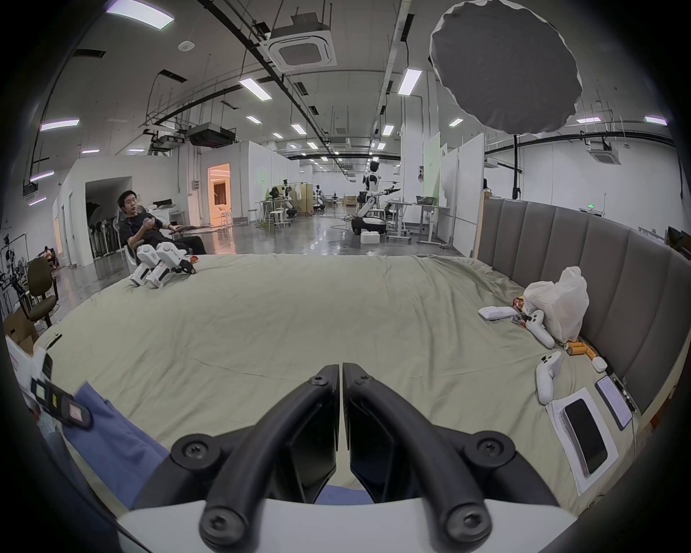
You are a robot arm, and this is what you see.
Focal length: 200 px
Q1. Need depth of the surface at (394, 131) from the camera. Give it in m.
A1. I'd say 5.735m.

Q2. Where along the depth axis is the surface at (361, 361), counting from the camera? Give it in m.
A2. It's 0.366m away.

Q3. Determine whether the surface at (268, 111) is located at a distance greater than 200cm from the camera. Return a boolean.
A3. True

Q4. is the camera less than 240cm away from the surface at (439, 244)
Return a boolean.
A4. False

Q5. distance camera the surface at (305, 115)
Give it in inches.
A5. 201.6in, roughly.

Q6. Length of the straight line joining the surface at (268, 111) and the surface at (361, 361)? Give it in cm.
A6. Best guess: 804.1cm.

